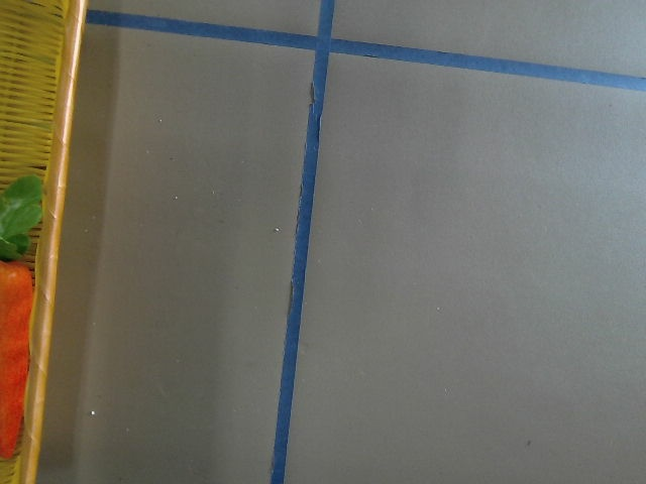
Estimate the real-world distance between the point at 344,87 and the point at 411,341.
19.9 cm
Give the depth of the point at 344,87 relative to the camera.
34.7 cm
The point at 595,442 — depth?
36.9 cm
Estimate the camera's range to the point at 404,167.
35.2 cm
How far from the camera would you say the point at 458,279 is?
35.8 cm
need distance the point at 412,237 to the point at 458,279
4.9 cm
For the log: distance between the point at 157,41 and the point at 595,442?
45.4 cm
